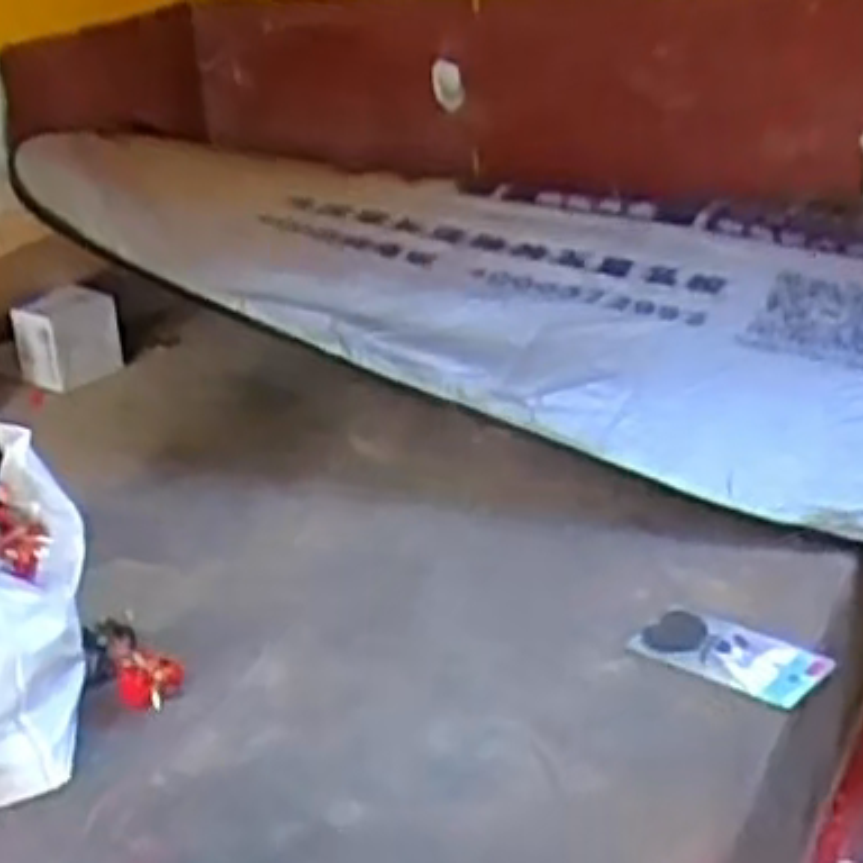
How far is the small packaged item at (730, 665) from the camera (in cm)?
106.0
